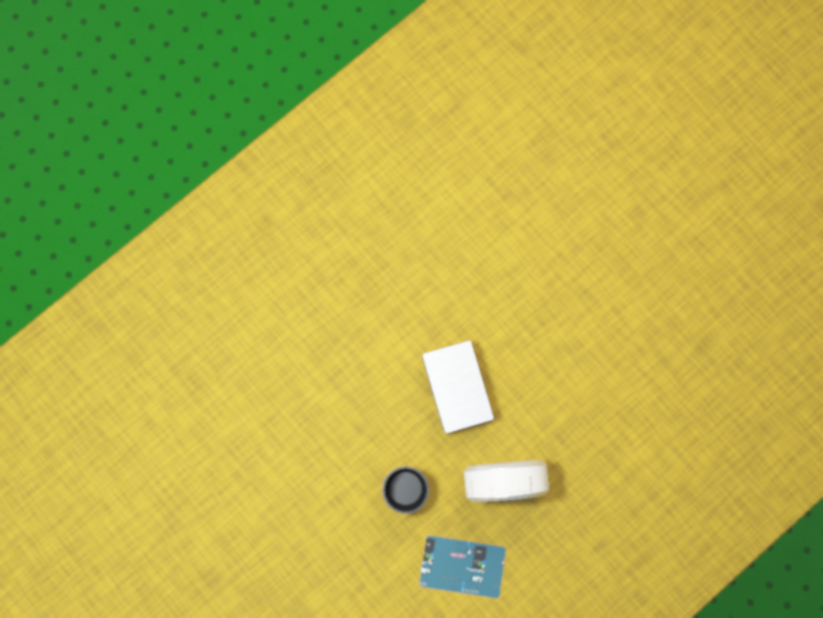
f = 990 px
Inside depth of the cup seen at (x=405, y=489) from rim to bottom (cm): 3.6
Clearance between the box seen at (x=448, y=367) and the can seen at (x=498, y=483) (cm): 3.9
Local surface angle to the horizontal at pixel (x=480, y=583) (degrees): 0
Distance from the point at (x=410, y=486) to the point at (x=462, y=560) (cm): 9.6
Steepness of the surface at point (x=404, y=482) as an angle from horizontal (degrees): 1
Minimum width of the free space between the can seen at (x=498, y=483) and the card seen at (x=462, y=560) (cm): 4.9
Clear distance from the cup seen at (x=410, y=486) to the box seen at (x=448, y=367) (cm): 4.8
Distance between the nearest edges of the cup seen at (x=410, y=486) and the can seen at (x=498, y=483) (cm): 3.8
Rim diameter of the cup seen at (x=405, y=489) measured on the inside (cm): 4.5
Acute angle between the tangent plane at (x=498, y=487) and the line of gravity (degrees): 72
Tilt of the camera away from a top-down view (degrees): 8
